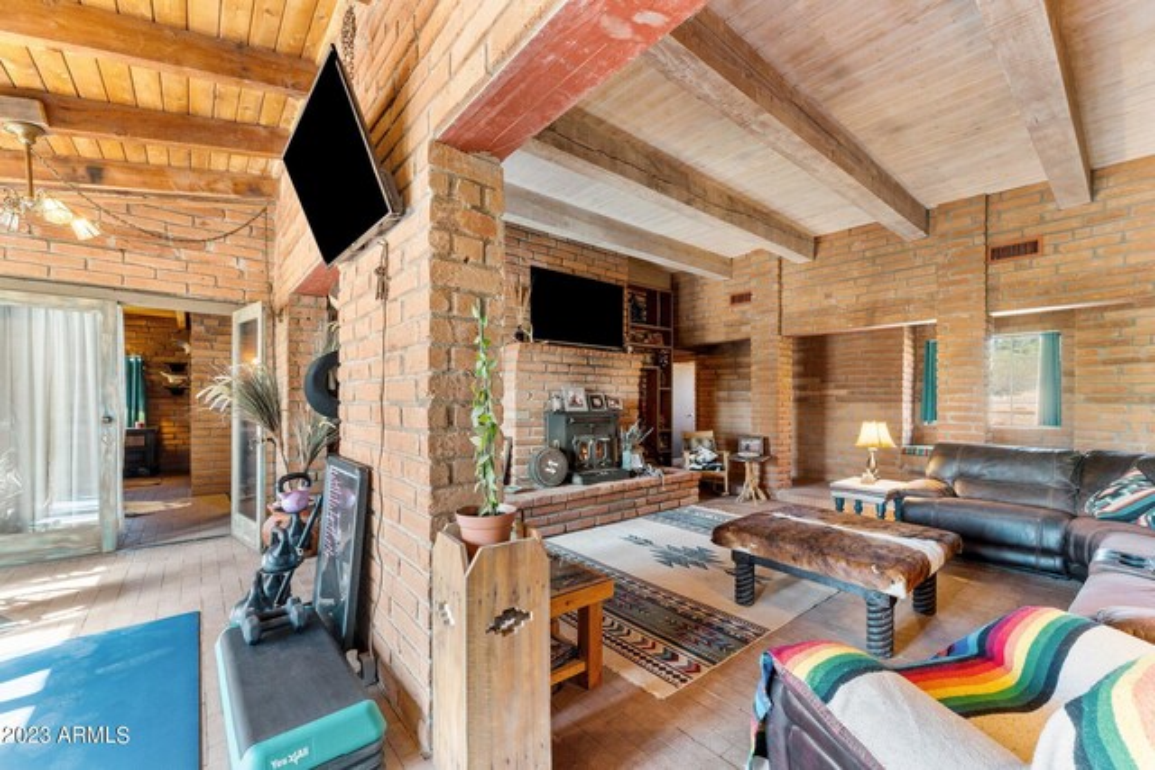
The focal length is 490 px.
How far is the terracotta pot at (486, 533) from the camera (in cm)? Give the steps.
Edges: (455, 516), (517, 516)
True span ≈ 18.5 cm
Span in the image = 517 - 455 = 62 px
Depth = focal length · true span / span in the image = 490 · 18.5 / 62 = 146.2 cm
